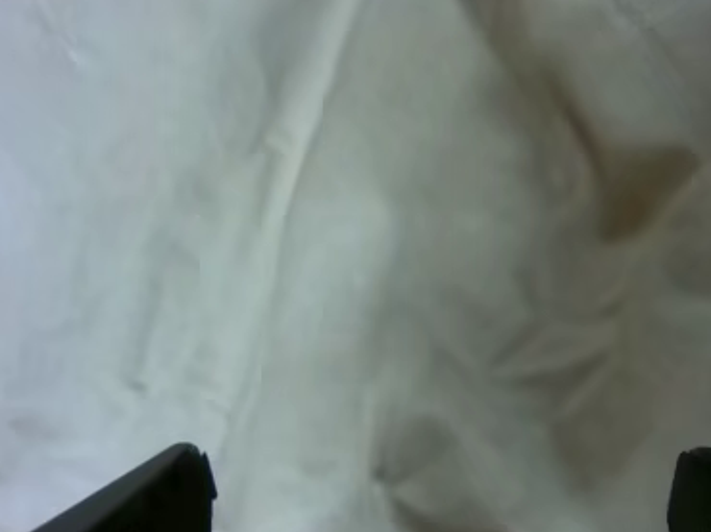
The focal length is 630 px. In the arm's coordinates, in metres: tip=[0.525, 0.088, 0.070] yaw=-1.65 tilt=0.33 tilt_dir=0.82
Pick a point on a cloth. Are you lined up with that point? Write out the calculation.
Cloth: pixel (448, 206)
Where the gripper would land: (512, 323)
Error right in the image ≈ -0.017 m
Error up in the image ≈ 0.030 m
Image right, in the arm's axes = (cos(yaw), sin(yaw)) = (cos(-1.65), sin(-1.65)) = (-0.079, -0.997)
Image up, in the arm's axes = (-sin(yaw), cos(yaw)) = (0.997, -0.079)
Move = error right × image right + error up × image up = -0.017 × (-0.079, -0.997) + 0.030 × (0.997, -0.079) = (0.031, 0.015) m
Goal = tip + move = (0.525, 0.088) + (0.031, 0.015) = (0.556, 0.103) m
Length of the move = √(0.031² + 0.015²) = 0.034 m
Lined up (within 0.02 m)? 0.034 ≥ 0.02, so no
